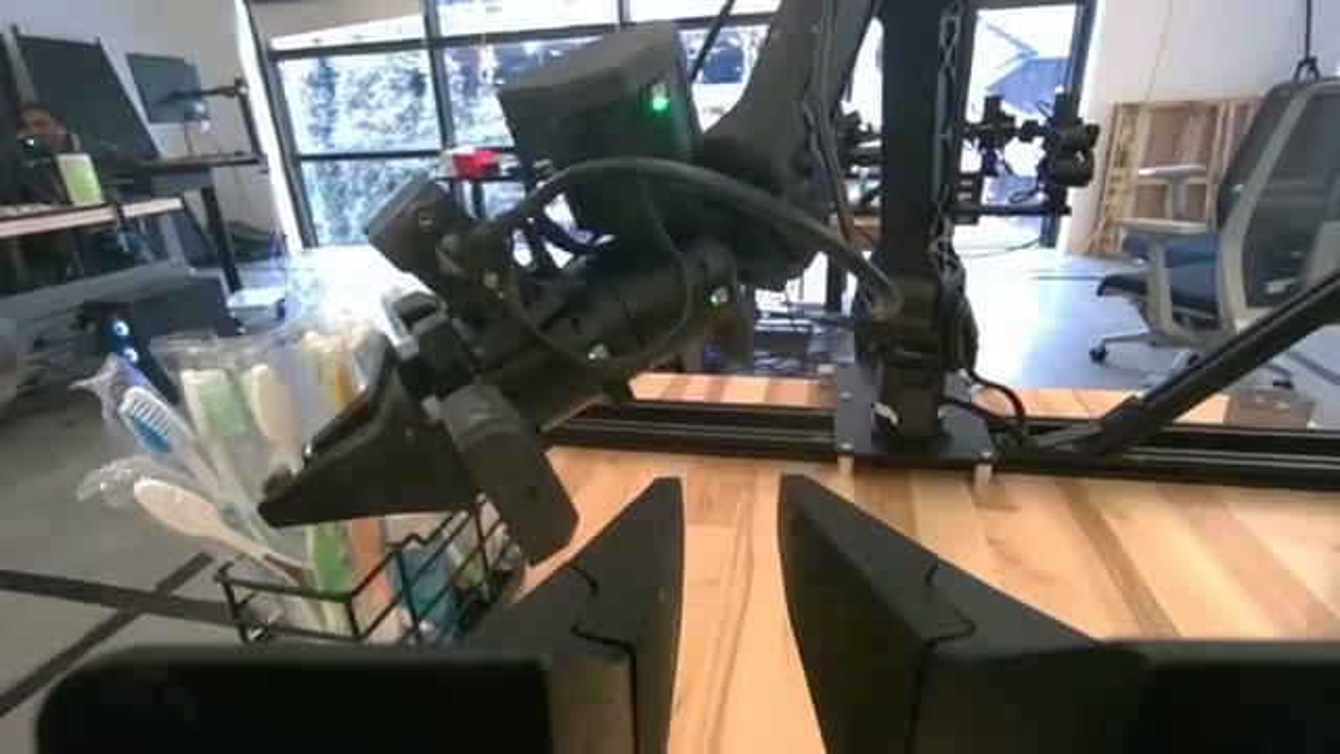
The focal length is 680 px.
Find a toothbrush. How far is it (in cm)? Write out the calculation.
Position in the image: (155, 422)
Opposite edges: (123, 393), (219, 490)
Span in pixels = sqrt((219 - 123)^2 + (490 - 393)^2) = 136 px
True span: about 5.3 cm
Depth = focal length * true span / span in pixels = 680 * 5.3 / 136 = 26.5 cm
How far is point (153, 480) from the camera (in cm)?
25.0
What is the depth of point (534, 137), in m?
0.236
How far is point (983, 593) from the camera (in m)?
0.067
